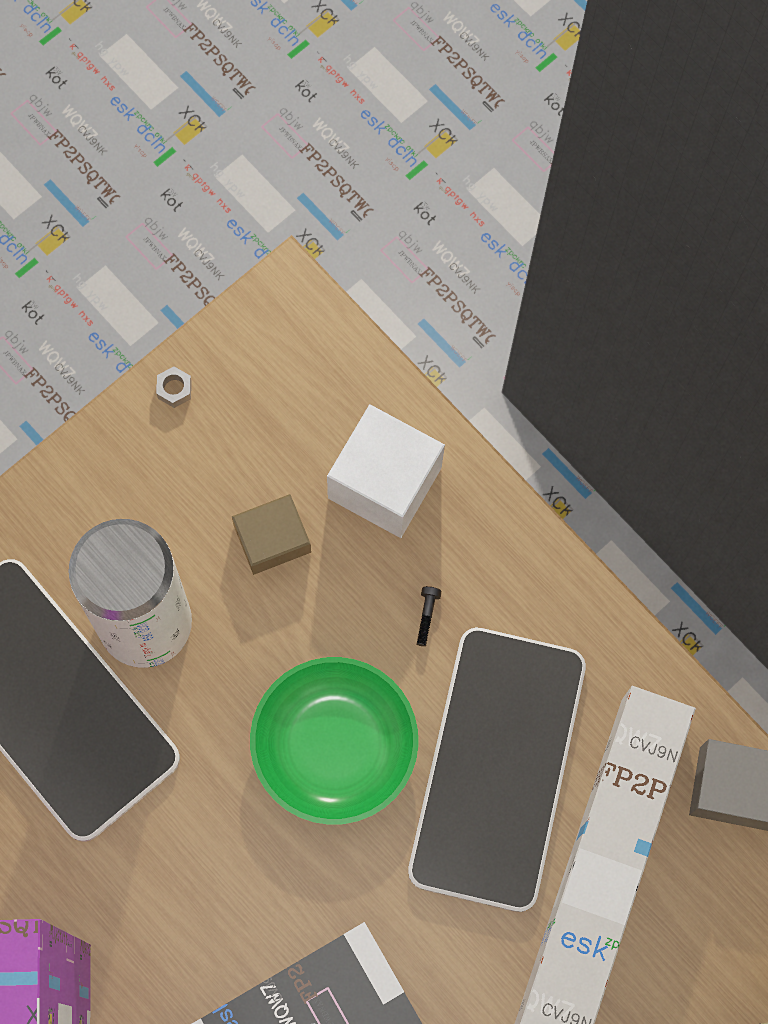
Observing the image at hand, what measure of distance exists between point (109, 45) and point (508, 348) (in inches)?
21.07

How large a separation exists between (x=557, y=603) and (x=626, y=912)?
0.18 m

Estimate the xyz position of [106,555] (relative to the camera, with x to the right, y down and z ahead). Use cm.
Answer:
(-14.0, 2.2, 105.6)

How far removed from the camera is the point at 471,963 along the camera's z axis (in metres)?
1.14

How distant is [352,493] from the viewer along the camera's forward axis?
3.817 ft

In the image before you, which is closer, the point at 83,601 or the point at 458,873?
the point at 83,601

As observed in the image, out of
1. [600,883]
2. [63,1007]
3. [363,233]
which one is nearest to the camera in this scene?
[63,1007]

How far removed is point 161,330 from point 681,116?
88.3cm

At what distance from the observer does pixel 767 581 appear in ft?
6.10

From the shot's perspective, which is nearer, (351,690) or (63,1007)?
(63,1007)

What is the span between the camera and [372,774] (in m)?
1.16

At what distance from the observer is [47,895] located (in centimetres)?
114.3

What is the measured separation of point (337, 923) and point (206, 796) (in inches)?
3.96

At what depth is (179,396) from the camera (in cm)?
120.8

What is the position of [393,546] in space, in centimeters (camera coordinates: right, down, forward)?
(0.5, 2.0, 119.7)

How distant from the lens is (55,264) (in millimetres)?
2141

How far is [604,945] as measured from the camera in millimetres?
1096
